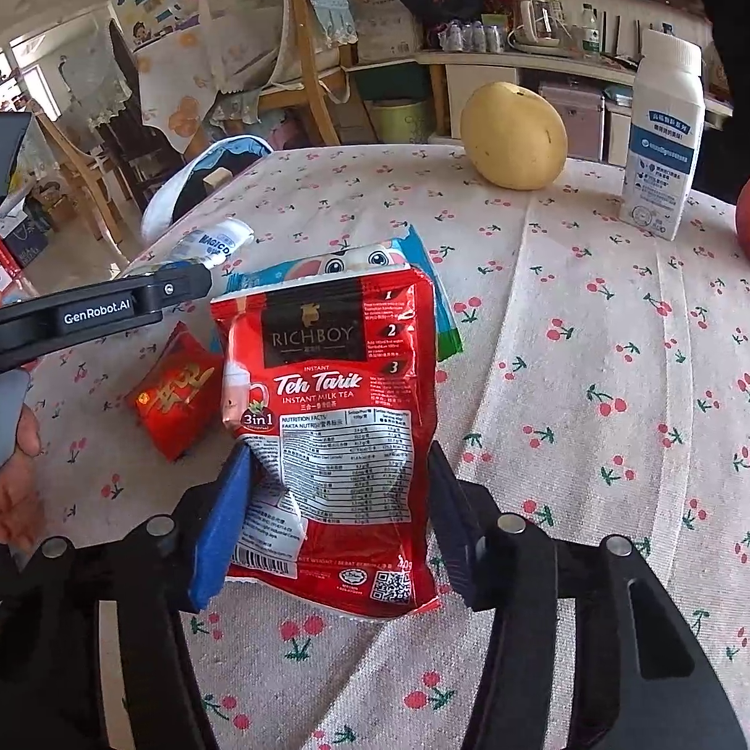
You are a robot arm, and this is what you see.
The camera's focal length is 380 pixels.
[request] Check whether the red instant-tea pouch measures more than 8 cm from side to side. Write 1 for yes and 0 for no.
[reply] 0
